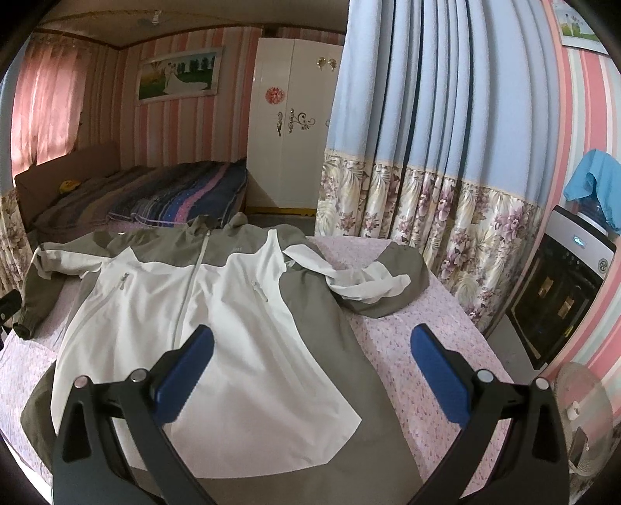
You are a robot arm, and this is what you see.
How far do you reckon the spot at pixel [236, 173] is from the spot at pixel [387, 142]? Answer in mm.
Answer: 2035 mm.
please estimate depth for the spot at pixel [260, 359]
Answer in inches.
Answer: 11.2 in.
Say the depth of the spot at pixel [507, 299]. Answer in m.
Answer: 0.793 m.
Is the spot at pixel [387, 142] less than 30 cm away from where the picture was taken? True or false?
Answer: False.
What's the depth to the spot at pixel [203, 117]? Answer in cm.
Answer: 260.2 cm.
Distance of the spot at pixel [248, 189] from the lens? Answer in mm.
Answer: 2680 mm.
